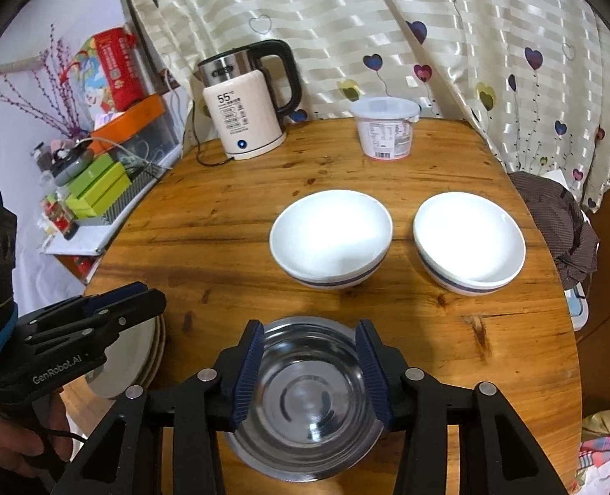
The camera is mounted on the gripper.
**Of the two, the spot at (x=193, y=396) and the spot at (x=450, y=100), which is closest to the camera?**
the spot at (x=193, y=396)

**The spot at (x=237, y=210) nearer to the lens than the spot at (x=336, y=433)?**
no

**At what distance from the camera does the spot at (x=375, y=118) appear?**
about 32.7 cm

**what is distance of the spot at (x=466, y=317) to the camera**
about 19.6 cm

**what depth is the spot at (x=355, y=396) at**
about 17.2 cm

**how far is the spot at (x=336, y=433) from the spot at (x=450, y=100) in real life**
about 69.9 cm

